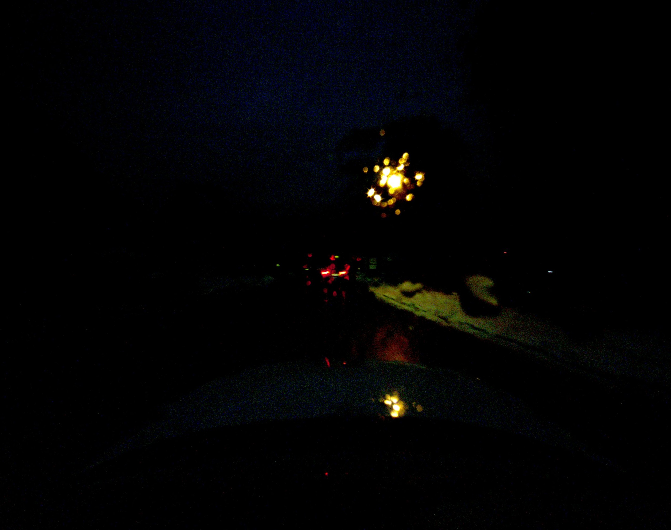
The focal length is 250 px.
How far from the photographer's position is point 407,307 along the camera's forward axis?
28.7 feet

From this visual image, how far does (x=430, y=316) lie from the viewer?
23.7 feet

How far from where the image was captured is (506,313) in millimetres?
6648

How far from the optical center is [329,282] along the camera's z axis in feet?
59.5

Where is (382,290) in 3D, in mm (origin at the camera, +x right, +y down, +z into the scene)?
(2459, 1534, 14555)

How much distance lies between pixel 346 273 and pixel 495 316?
12256 millimetres

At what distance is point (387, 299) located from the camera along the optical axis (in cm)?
1097

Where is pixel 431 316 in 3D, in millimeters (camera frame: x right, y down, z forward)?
(2628, 1505, 7264)

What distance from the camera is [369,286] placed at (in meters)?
17.1

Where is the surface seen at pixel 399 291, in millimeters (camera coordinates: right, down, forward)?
(3054, 1424, 12881)

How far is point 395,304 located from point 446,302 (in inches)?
70.1

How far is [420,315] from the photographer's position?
25.0 ft

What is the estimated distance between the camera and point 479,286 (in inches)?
367

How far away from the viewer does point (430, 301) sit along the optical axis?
9.15 metres
